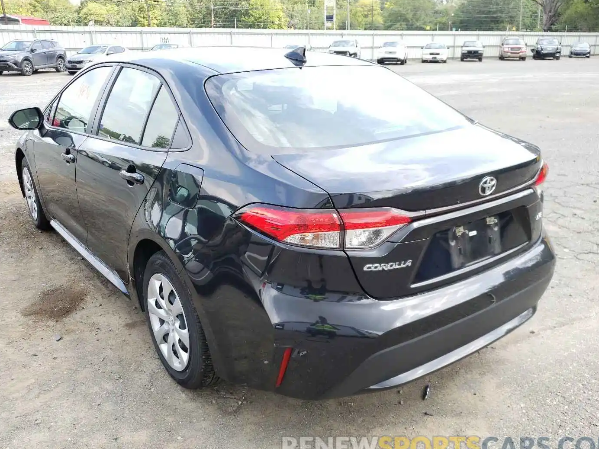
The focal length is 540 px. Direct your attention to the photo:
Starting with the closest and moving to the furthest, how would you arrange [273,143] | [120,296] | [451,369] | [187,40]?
[273,143] → [451,369] → [120,296] → [187,40]

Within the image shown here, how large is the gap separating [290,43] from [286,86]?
123 feet

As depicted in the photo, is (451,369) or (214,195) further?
(451,369)

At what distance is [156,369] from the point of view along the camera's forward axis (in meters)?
3.02

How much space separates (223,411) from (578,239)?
3546 mm

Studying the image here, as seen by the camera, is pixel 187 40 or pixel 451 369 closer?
pixel 451 369

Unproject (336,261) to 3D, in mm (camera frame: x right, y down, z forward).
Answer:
(144, 140, 2061)

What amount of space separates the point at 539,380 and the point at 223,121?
2.15 metres

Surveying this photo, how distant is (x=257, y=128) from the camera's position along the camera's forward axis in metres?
2.53

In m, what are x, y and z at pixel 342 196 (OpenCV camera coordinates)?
(0.16, -0.11, 2.05)

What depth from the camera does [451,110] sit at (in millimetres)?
3262

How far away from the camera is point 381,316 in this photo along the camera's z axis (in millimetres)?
2104

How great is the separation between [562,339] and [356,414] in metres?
1.47

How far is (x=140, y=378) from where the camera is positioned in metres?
2.94

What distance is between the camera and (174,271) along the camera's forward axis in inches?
101

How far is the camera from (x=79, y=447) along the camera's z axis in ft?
8.02

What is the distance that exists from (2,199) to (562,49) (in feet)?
171

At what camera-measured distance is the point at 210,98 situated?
264 centimetres

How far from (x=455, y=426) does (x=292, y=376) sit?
939 mm

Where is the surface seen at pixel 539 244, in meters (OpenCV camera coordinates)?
(1.23, 0.10, 2.76)

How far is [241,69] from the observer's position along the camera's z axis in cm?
296

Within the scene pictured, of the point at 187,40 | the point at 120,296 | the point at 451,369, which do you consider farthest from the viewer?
the point at 187,40

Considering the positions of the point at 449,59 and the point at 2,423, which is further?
the point at 449,59
